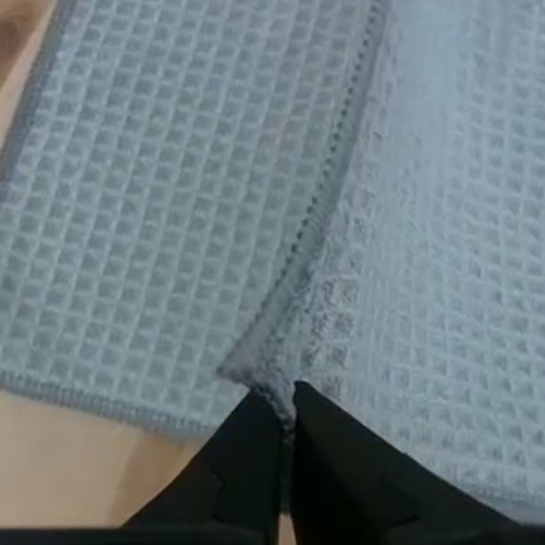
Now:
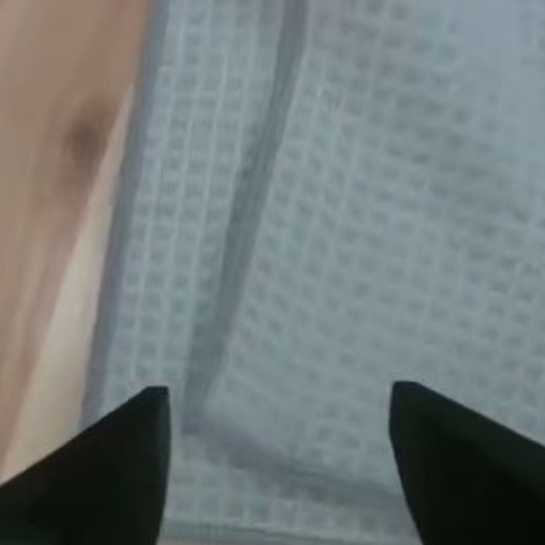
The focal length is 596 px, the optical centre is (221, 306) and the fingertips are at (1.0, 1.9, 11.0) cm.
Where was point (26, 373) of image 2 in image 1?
out of view
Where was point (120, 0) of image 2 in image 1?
out of view
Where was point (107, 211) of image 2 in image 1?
[14, 100]
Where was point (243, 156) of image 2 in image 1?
[143, 69]
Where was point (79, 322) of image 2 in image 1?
out of view
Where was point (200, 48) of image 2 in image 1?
out of view
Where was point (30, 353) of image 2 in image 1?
out of view
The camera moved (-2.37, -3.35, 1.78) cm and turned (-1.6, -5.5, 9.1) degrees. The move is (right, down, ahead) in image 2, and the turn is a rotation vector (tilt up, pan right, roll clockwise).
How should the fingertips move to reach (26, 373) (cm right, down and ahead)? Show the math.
Same point in image 1: out of view, so can't triangulate
Depth by eye ~ 17.2 cm
Right of the camera = (x - centre x) * depth / focal length = (26 - 221) * 17.2 / 596 = -5.6 cm
Down from the camera = (y - centre y) * depth / focal length = (373 - 306) * 17.2 / 596 = 1.9 cm
Offset = (right, down, depth) - fingertips = (-5.6, 1.9, 17.2) - (1.0, 1.9, 11.0) = (-6.6, 0.0, 6.2) cm
Would the fingertips close on that exact spot? no
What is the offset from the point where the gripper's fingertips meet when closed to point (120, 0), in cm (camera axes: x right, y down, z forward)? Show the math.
Same point in image 1: out of view, so can't triangulate
Depth by eye ~ 18.2 cm
Right of the camera = (x - centre x) * depth / focal length = (120 - 221) * 18.2 / 596 = -3.1 cm
Down from the camera = (y - centre y) * depth / focal length = (0 - 306) * 18.2 / 596 = -9.3 cm
Offset = (right, down, depth) - fingertips = (-3.1, -9.3, 18.2) - (1.0, 1.9, 11.0) = (-4.1, -11.2, 7.2) cm
Would the fingertips close on that exact spot? no
